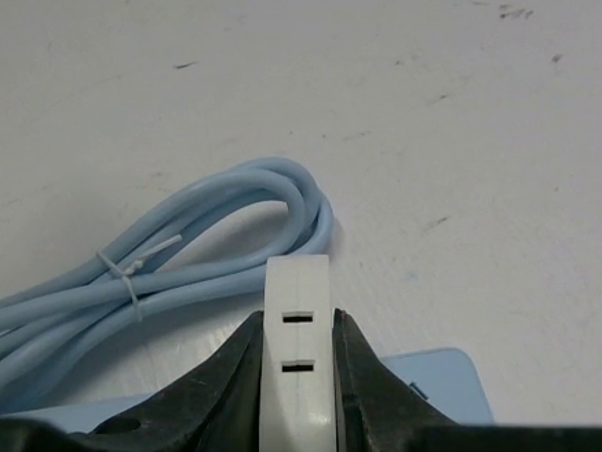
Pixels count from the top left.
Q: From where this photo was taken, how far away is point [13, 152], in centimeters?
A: 24.5 cm
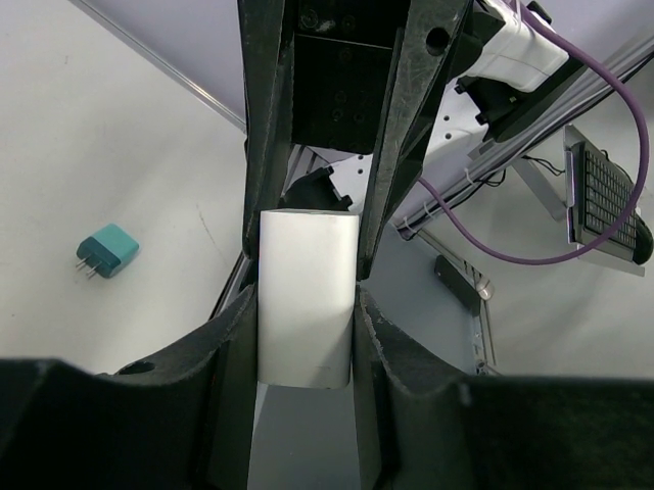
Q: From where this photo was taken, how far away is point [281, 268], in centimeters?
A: 12.3 cm
